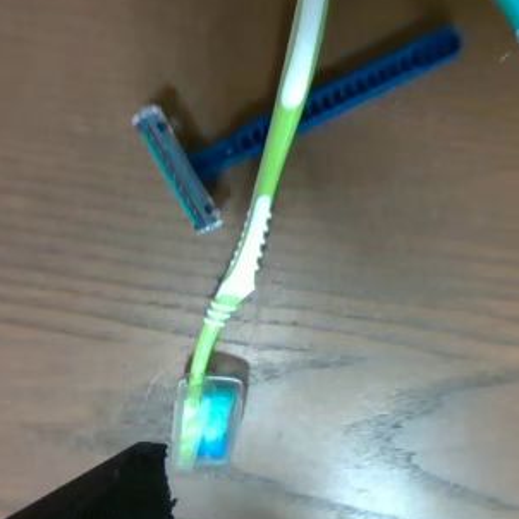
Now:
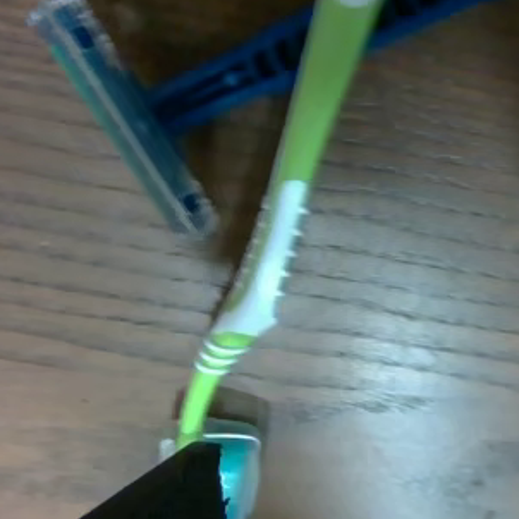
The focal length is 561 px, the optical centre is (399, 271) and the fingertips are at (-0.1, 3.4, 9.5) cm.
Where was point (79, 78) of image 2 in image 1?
[153, 150]
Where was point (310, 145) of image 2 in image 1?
[272, 177]
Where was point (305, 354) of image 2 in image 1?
[274, 325]
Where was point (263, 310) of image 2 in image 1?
[247, 278]
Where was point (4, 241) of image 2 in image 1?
[90, 253]
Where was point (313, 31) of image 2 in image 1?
[272, 122]
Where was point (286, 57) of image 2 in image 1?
[257, 137]
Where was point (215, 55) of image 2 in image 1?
[224, 138]
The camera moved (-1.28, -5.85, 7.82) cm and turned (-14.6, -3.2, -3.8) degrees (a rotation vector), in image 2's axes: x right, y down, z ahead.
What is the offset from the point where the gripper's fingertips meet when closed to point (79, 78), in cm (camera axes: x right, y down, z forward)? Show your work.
Same point in image 1: (153, 150)
Lens distortion: small
Corrected for the turn = (153, 150) rotated by (14.6, 3.2, 3.8) degrees = (182, -24)
Parallax in x = 182 - 79 = 103 px
Pixels from centre = 182 - 399 = -217 px
Depth = (focal length * move right - pixels from centre * move ahead) / parallax = (561 * (-1.28) - (-217) * 7.82) / 103 = (-718.08 - (-1696.94)) / 103 = 978.86 / 103 = 9.5 cm
Right of the camera = (x - centre x) * depth / focal length = (79 - 399) * 9.5 / 561 = -5.4 cm
Down from the camera = (y - centre y) * depth / focal length = (78 - 271) * 9.5 / 561 = -3.3 cm
Offset = (right, down, depth) - fingertips = (-5.4, -3.3, 9.5) - (-0.1, 3.4, 9.5) = (-5.3, -6.7, 0.0) cm
Between the fingers? no
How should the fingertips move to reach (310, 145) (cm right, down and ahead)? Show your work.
Same point in image 1: (272, 177)
Lens distortion: small
Corrected for the turn = (272, 177) rotated by (14.6, 3.2, 3.8) degrees = (308, 14)
Parallax in y = 14 - 145 = -131 px
Pixels from centre = 14 - 271 = -257 px
Depth = (focal length * move down - pixels from centre * move ahead) / parallax = (561 * (-5.85) - (-257) * 7.82) / (-131) = (-3281.85 - (-2009.74)) / (-131) = -1272.11 / (-131) = 9.7 cm
Right of the camera = (x - centre x) * depth / focal length = (310 - 399) * 9.7 / 561 = -1.5 cm
Down from the camera = (y - centre y) * depth / focal length = (145 - 271) * 9.7 / 561 = -2.2 cm
Offset = (right, down, depth) - fingertips = (-1.5, -2.2, 9.7) - (-0.1, 3.4, 9.5) = (-1.4, -5.6, 0.2) cm
Between the fingers? no
